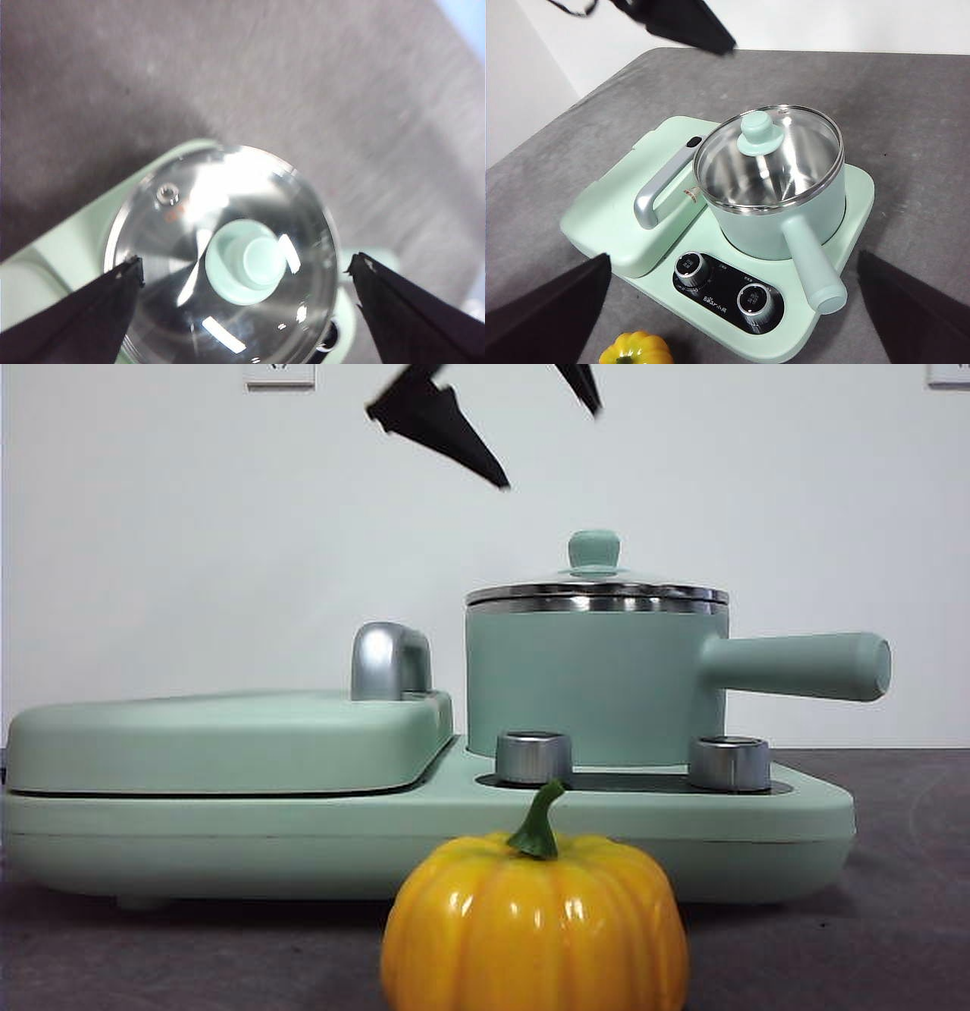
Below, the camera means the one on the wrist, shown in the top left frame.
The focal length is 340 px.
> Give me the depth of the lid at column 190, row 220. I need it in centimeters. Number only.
21
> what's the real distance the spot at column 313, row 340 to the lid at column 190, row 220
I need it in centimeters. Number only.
11
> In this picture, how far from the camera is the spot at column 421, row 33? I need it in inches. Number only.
23
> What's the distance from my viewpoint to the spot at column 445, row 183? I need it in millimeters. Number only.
528
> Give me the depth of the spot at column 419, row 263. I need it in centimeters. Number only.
47
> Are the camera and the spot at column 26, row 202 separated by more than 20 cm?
Yes
